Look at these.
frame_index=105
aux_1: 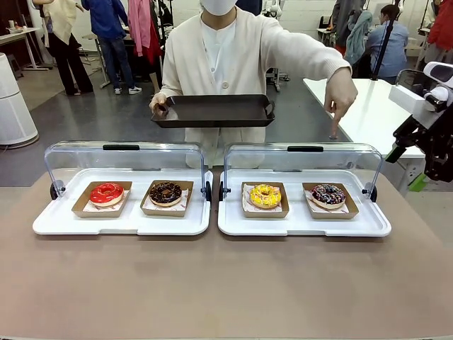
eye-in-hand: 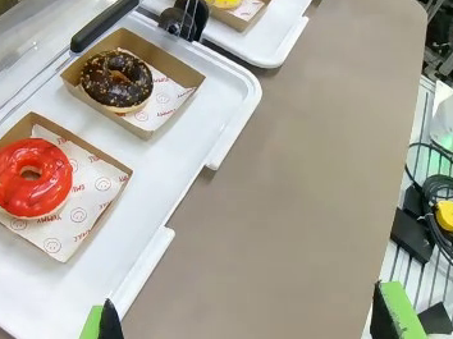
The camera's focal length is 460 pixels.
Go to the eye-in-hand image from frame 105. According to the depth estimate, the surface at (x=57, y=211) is 46.0 centimetres from the camera.
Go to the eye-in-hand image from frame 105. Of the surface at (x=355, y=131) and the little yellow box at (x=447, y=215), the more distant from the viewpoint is the little yellow box at (x=447, y=215).
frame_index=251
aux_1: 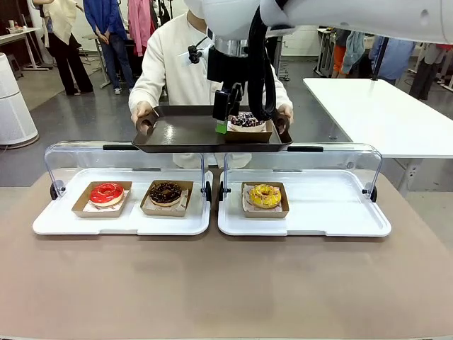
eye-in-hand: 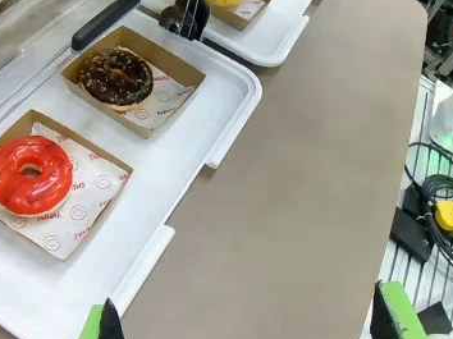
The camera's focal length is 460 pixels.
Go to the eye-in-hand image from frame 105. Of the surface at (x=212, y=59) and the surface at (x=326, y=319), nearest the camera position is the surface at (x=326, y=319).
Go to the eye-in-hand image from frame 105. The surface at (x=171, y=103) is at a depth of 58.8 centimetres.
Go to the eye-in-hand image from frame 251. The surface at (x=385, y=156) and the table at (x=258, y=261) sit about 28.7 centimetres from each other.
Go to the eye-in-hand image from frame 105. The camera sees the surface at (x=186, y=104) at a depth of 59.6 centimetres.
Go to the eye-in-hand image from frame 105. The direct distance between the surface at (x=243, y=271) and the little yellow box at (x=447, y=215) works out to 50.6 centimetres.
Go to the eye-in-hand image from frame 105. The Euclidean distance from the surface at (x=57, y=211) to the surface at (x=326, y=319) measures 32.1 centimetres.
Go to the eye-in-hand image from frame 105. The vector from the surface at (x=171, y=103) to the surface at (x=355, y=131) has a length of 28.5 centimetres.
